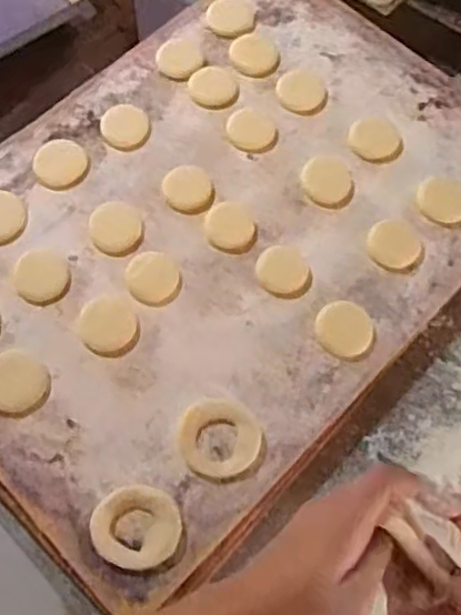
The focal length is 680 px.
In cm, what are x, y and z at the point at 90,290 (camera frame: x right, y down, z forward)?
(-13.1, -1.6, 62.6)

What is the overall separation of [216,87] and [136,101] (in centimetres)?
8.8

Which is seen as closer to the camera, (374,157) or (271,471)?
(271,471)

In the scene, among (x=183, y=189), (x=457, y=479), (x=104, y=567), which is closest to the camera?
(x=104, y=567)

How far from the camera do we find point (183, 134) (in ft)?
2.286

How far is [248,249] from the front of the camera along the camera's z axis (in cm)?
65.3

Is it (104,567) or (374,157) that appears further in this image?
(374,157)

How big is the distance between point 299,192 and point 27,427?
0.343 meters

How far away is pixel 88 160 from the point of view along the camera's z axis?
2.232 feet

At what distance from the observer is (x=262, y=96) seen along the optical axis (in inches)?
28.35

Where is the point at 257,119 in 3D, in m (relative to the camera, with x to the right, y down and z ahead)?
(0.028, -0.198, 0.707)

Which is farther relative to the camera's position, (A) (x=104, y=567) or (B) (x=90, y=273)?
(B) (x=90, y=273)

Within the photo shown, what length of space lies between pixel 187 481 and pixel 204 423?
4.9cm

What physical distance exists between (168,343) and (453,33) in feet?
5.059

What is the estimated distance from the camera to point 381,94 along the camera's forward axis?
732 millimetres

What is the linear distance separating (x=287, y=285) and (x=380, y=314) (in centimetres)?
8.9

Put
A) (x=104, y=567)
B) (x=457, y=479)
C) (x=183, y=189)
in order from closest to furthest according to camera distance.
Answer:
1. (x=104, y=567)
2. (x=457, y=479)
3. (x=183, y=189)

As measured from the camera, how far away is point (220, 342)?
62.0 centimetres

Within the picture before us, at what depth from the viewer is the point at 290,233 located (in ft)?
2.175

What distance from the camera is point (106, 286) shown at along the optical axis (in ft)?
2.060

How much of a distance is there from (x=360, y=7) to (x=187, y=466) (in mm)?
1563

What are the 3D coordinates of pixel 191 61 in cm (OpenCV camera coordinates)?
(-4.3, -27.0, 73.1)

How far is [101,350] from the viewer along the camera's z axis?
603 mm
